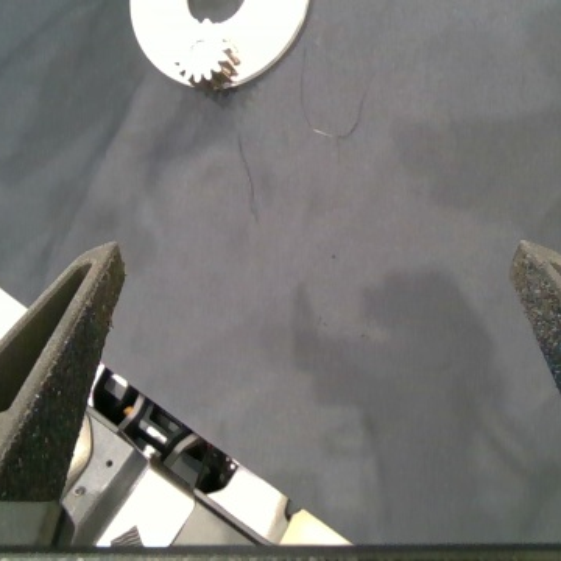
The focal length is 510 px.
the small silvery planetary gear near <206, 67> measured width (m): 0.04
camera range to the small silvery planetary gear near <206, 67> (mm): 352
